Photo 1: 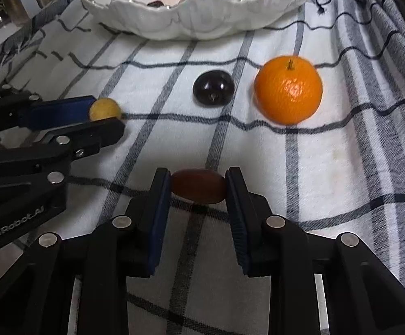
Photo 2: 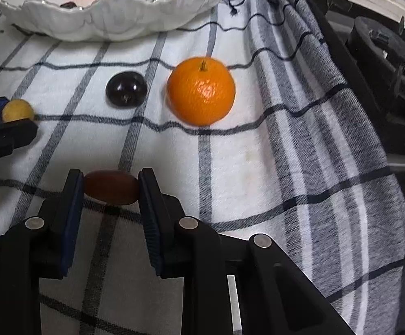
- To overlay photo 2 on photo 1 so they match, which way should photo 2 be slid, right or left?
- right
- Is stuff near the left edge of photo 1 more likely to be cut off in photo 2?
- yes
